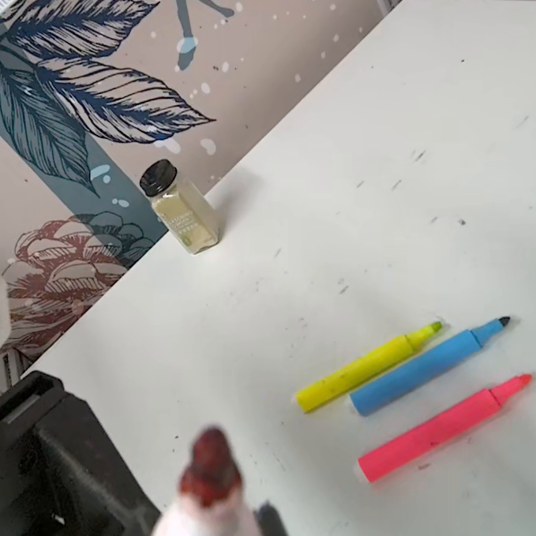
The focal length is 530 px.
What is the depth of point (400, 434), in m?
0.361
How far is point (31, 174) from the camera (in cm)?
67.6
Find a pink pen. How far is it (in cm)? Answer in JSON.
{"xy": [446, 425], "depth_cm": 33.6}
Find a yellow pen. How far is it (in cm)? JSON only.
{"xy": [404, 346], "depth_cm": 38.8}
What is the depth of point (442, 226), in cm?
45.0
